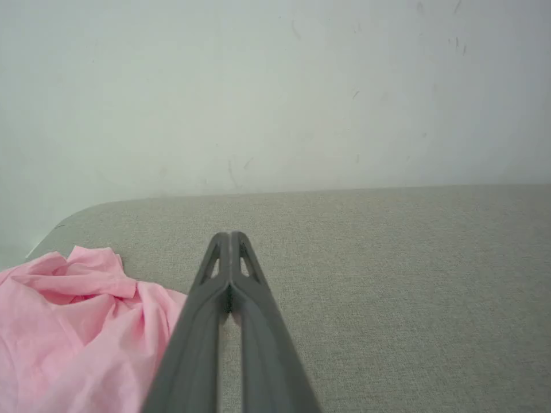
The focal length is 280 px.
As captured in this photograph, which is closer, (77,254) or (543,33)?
(77,254)

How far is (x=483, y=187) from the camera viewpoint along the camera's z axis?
0.49m

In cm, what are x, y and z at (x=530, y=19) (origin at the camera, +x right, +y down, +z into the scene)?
(43.0, -31.6, 49.5)

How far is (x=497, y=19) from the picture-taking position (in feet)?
1.61

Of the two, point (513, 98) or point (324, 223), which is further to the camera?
point (513, 98)

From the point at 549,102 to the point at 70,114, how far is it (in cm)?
92.7

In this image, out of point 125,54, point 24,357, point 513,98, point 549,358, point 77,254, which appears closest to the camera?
point 24,357

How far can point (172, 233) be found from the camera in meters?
0.36

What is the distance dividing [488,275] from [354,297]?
14.4 centimetres

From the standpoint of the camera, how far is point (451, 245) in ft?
1.14

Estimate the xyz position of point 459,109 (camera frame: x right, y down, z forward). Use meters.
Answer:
(0.350, -0.186, 0.576)

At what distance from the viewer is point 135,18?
41.6 cm

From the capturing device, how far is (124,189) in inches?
23.08

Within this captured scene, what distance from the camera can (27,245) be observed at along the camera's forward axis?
0.65 m

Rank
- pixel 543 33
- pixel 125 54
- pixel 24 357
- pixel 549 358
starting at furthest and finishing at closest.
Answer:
1. pixel 543 33
2. pixel 125 54
3. pixel 549 358
4. pixel 24 357

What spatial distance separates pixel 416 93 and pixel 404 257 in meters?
0.36

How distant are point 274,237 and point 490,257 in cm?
23.4

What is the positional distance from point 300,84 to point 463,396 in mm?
469

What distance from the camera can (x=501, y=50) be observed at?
52.0 centimetres

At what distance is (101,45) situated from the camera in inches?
16.89

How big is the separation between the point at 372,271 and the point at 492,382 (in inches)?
4.77

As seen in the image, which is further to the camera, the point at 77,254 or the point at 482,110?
the point at 482,110

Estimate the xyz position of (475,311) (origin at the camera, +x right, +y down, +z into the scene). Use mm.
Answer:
(176, 93, 271)
